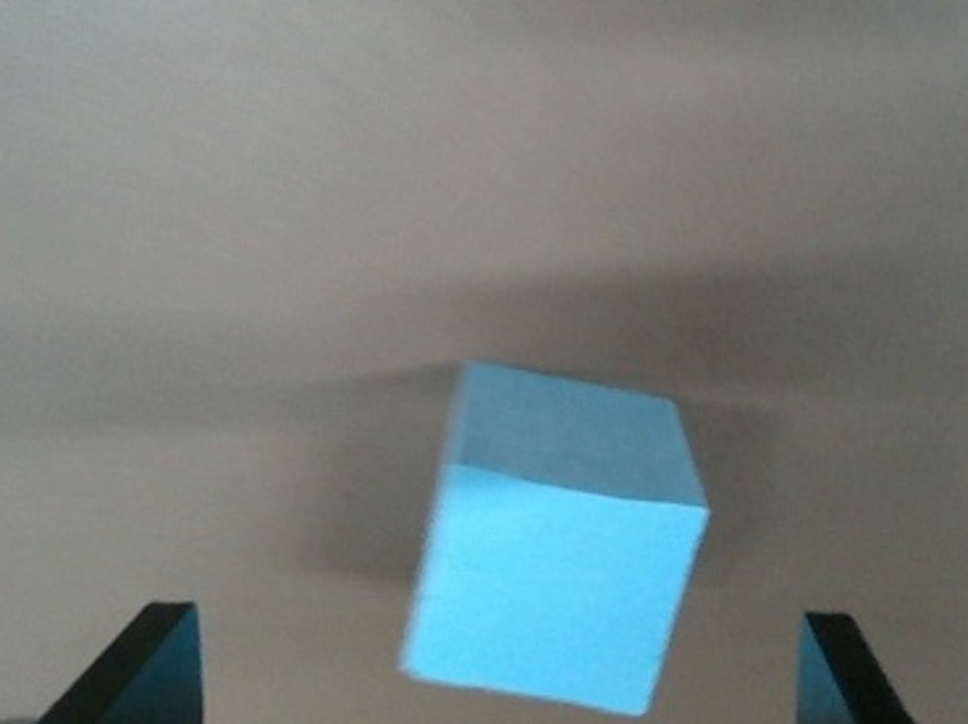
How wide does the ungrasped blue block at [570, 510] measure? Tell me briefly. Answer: I'd put it at 61 millimetres.
